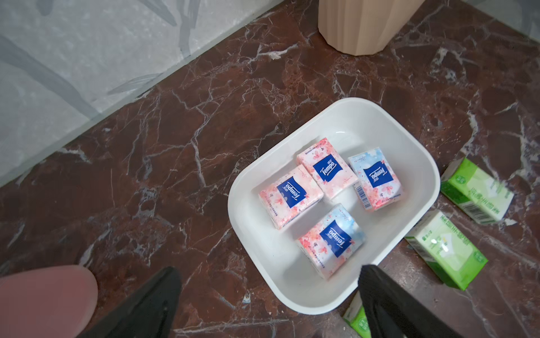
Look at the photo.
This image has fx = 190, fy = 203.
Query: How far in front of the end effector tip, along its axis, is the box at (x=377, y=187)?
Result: 6.1 in
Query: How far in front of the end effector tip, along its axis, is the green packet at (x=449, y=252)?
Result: 4.0 in
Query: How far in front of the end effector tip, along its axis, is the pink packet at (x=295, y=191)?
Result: 5.9 in
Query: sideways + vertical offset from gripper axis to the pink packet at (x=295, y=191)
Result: Right: 1.4 in and down: 2.1 in
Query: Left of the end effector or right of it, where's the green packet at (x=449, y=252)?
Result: Right
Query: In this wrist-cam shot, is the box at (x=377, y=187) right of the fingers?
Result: Yep
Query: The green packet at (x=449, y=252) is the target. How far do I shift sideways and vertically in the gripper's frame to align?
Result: Right: 8.7 in and down: 4.1 in
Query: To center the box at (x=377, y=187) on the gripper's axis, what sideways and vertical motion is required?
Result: Right: 5.8 in and down: 2.0 in
